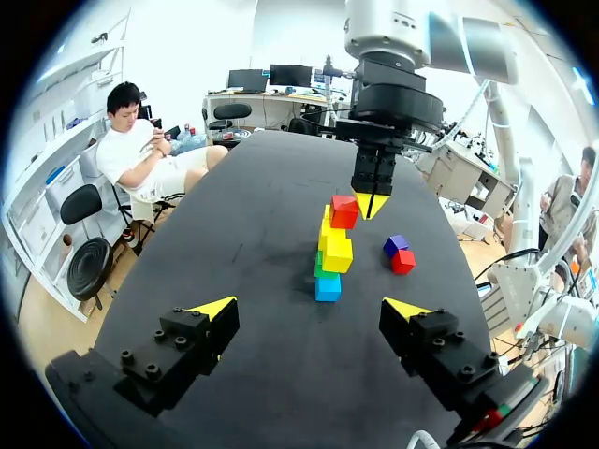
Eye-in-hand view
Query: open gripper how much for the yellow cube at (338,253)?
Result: 3.3 cm
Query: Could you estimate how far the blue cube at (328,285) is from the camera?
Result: 25.3 cm
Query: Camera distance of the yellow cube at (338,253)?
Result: 21.9 cm
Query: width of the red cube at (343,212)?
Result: 3.5 cm
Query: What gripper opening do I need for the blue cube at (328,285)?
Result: 3.4 cm
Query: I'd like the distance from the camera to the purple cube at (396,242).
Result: 32.9 cm
